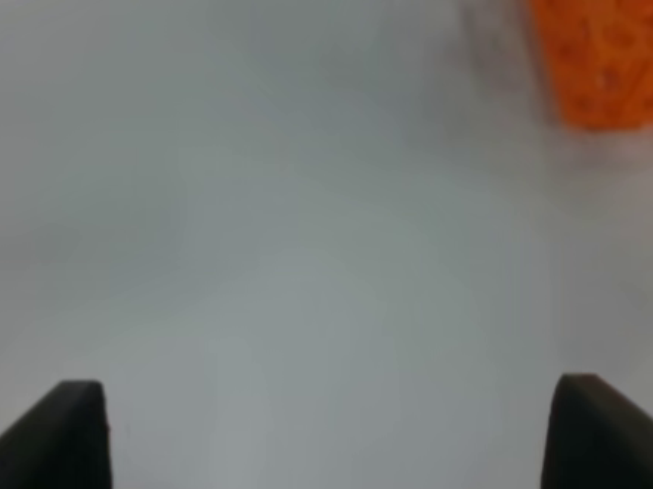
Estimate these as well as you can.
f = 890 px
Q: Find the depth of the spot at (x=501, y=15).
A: Approx. 0.51 m.
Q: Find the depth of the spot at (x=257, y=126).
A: Approx. 0.45 m.
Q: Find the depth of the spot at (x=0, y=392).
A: Approx. 0.37 m.
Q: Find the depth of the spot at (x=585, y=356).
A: Approx. 0.41 m.
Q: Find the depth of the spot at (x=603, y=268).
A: Approx. 0.43 m.
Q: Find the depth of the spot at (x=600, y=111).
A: Approx. 0.46 m.
